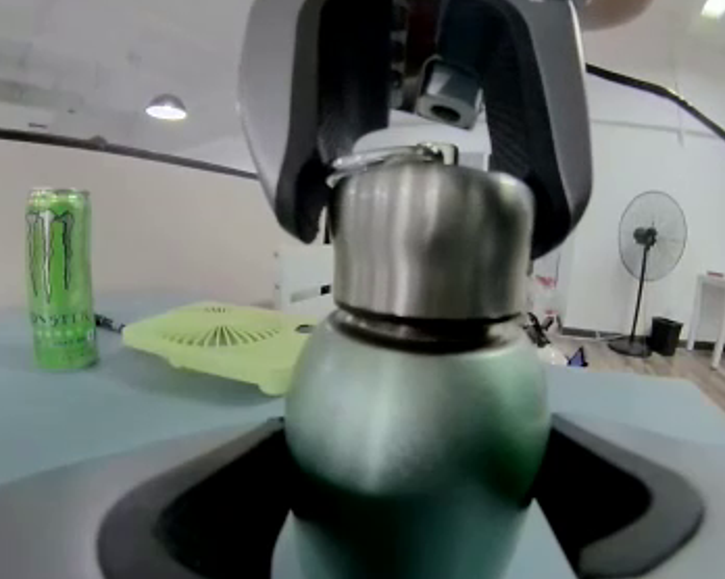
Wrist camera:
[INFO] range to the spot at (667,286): 85.2 inches.
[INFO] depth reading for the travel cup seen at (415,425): 2.8 inches.
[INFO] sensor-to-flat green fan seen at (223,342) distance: 9.4 inches.
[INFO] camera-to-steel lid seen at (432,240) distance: 2.8 inches.
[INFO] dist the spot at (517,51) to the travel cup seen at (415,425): 4.3 inches.
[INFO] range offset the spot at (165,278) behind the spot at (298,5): 20.2 inches.
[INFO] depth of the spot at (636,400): 7.9 inches.
